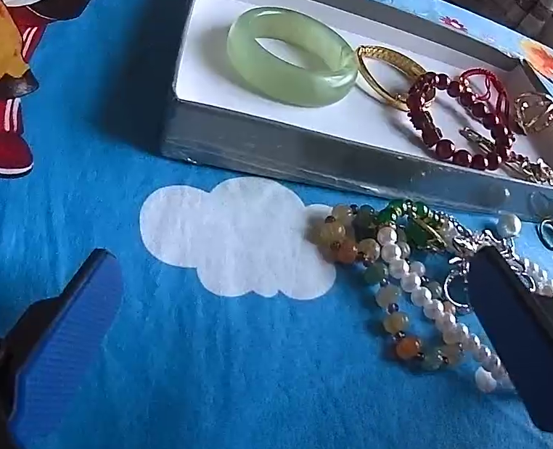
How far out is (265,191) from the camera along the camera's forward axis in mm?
192

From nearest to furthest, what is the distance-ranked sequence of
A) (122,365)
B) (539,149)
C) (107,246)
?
(122,365), (107,246), (539,149)

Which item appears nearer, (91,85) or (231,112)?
(231,112)

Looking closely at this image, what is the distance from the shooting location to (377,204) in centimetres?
20.9

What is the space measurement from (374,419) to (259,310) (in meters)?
0.057

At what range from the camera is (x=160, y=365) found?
0.135 m

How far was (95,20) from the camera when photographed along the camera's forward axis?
8.82 inches

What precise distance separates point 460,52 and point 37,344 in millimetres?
364

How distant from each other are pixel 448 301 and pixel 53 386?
150 millimetres

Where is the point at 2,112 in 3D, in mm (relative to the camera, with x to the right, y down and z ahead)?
(-121, -43, 165)

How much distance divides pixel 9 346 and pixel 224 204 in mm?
116

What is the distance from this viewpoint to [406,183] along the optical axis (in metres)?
0.203

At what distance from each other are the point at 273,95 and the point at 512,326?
0.564 ft

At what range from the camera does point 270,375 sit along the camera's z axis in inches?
5.72

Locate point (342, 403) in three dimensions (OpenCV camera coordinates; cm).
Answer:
(2.2, 6.3, 14.7)

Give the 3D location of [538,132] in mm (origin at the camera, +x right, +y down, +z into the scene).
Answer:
(213, -66, 315)

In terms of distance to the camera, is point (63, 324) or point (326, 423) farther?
point (326, 423)

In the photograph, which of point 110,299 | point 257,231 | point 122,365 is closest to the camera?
point 110,299

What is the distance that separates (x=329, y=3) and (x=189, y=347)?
26.1 cm

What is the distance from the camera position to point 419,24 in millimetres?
312

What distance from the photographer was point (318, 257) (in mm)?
181

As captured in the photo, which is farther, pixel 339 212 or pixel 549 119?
pixel 549 119

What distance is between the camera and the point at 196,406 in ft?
0.430
